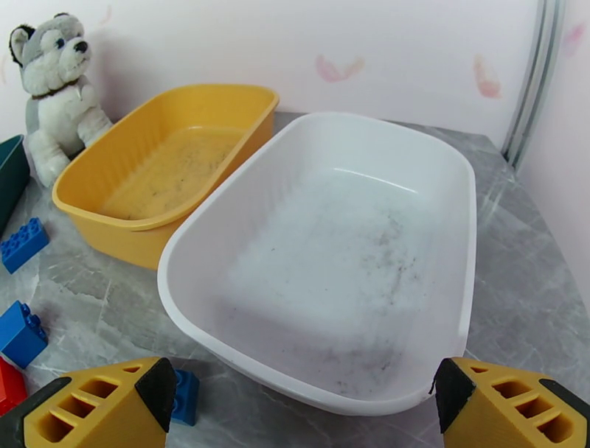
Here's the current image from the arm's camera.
Prompt: left or right: which way does the white tub at x=331, y=258 go to reach the yellow tub at x=170, y=169?
Response: left

Prompt: Does pushing the gripper 60 centimeters ahead make its fingertips overshoot the yellow tub at x=170, y=169? Answer yes or no.
Response: yes

Prompt: Is the yellow tub at x=170, y=169 located up or down from the white tub at x=331, y=258, as seen in the picture?
Response: up

